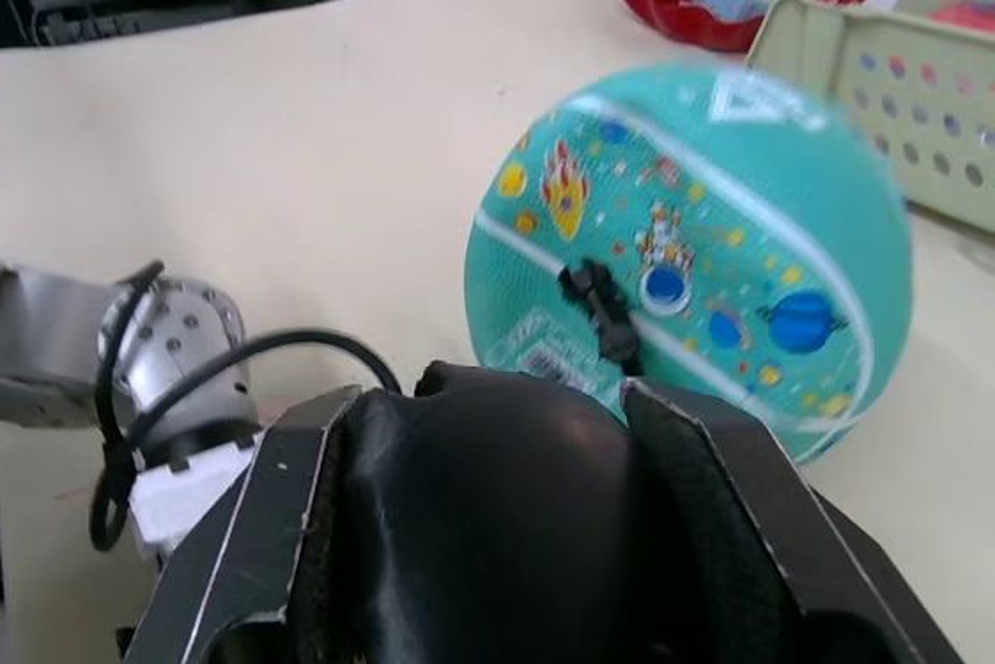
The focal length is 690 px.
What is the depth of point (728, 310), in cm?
23.7
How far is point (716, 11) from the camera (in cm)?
59.4
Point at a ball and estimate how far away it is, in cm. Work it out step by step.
Pixel: (744, 216)
Endpoints: (487, 192), (910, 300)
Span in the image = sqrt((910 - 487)**2 + (300 - 192)**2) = 437 px
Physical span ~ 15.5 cm
Depth = focal length * physical span / span in the image = 690 * 15.5 / 437 = 24.5 cm
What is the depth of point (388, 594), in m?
0.066
